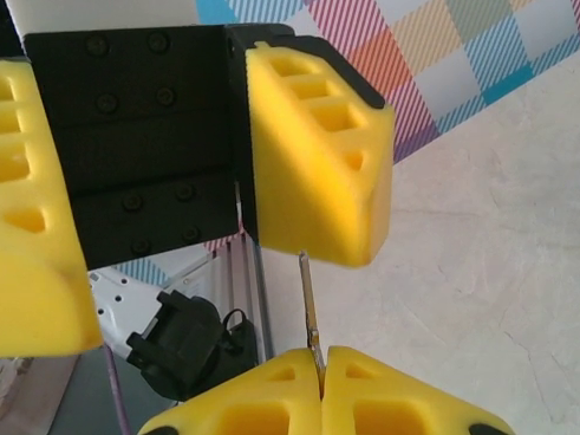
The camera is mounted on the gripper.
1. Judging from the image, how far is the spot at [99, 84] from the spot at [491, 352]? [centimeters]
They're about 38.3 centimeters apart.
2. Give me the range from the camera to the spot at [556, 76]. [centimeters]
62.0 centimeters from the camera.
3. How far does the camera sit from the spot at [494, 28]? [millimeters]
About 674 millimeters.
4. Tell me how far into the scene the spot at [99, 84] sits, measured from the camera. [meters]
Approximately 0.127 meters.
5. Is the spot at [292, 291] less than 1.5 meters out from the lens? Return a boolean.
True
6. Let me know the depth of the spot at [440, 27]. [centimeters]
It's about 66.2 centimeters away.
